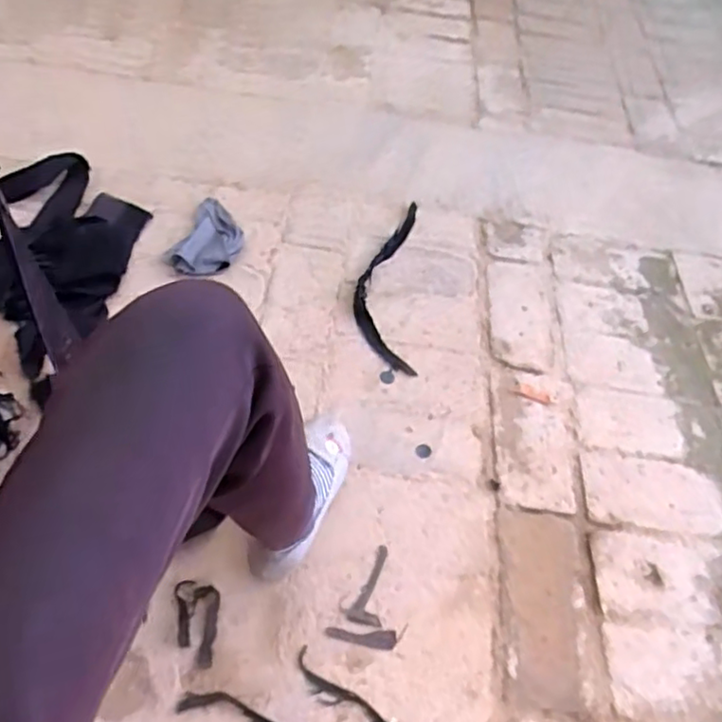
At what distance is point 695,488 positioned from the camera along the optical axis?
0.920 metres

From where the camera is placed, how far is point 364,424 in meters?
0.926

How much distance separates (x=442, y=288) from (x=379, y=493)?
1.329ft

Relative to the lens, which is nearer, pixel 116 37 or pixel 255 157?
pixel 255 157

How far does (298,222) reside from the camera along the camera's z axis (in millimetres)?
1179

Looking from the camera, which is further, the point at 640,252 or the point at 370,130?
the point at 370,130

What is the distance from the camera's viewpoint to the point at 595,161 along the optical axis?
4.651ft

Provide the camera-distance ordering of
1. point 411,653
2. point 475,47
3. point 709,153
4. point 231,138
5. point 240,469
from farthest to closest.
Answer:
point 475,47 → point 709,153 → point 231,138 → point 411,653 → point 240,469

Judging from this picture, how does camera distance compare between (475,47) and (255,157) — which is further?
(475,47)

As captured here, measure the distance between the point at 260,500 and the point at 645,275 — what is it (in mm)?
916

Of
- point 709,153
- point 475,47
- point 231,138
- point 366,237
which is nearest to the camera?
point 366,237

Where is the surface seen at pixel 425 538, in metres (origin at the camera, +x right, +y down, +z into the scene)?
(0.082, 0.224, 0.828)

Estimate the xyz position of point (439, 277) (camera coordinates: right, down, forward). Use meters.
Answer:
(0.134, -0.144, 1.126)

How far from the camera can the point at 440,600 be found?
2.563ft

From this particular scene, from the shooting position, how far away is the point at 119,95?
55.16 inches

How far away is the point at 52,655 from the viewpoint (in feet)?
1.029

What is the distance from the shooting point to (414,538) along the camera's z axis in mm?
824

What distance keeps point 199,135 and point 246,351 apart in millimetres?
1022

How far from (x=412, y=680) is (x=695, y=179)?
1203 millimetres

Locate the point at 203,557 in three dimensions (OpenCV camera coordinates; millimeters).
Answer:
(-188, 234, 779)

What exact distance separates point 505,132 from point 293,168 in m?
0.518

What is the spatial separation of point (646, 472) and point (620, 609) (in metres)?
0.216

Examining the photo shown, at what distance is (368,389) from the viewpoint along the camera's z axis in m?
0.960
